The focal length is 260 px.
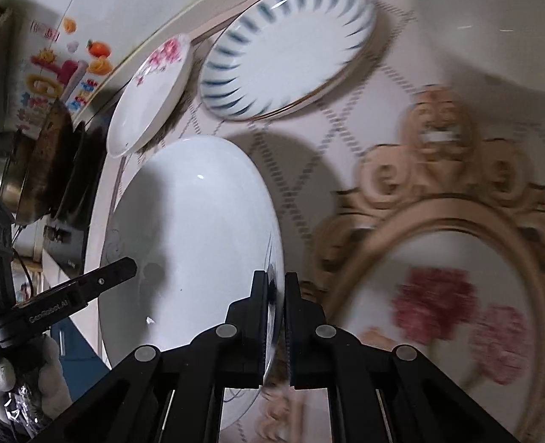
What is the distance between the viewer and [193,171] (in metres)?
0.16

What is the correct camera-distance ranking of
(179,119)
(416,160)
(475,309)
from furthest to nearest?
(179,119) > (416,160) > (475,309)

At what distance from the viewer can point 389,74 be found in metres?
0.14

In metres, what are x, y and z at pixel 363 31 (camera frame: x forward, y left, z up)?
(0.157, -0.071, 0.147)

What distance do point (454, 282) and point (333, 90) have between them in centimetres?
14.2

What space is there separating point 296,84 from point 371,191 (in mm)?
107

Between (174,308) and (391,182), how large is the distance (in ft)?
0.52

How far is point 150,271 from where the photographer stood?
0.608ft

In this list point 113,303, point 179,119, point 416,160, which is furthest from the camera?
point 179,119

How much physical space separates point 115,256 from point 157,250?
49mm

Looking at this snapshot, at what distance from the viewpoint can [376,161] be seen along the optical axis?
0.14 m

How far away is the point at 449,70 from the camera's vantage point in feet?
0.38

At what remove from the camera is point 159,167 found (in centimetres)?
17.3

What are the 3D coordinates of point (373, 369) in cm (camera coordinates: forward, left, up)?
(6.0, -2.8, -4.1)

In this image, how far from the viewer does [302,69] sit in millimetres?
184

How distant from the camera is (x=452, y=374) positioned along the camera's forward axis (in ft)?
0.30

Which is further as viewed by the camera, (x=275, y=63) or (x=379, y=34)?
(x=275, y=63)

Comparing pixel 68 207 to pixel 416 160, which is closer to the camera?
pixel 416 160

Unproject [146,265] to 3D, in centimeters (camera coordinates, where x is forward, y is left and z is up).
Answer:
(18.8, 9.8, -3.5)

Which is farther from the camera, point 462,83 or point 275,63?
point 275,63

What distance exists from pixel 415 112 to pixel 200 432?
169 millimetres

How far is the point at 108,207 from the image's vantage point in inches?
13.76

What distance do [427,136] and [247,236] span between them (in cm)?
11.4
